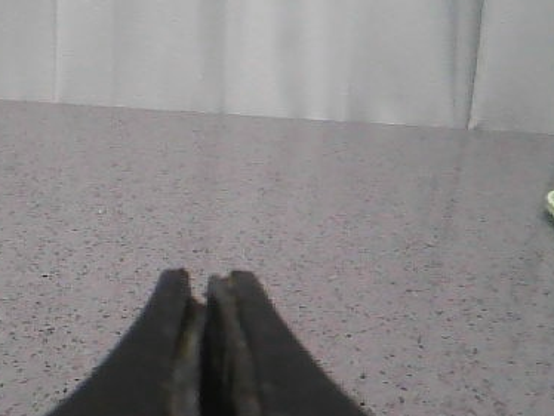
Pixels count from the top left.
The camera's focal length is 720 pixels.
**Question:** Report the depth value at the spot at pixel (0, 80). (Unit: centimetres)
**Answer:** I'd say 74.6 cm.

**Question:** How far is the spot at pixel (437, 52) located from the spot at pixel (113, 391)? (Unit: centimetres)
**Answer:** Close to 72.2 cm.

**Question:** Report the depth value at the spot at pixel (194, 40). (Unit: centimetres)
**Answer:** It's about 73.9 cm away.

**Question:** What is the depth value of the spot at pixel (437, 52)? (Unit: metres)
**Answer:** Maybe 0.755 m.

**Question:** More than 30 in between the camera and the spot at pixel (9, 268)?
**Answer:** No.

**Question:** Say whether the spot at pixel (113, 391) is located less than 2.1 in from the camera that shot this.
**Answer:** No.

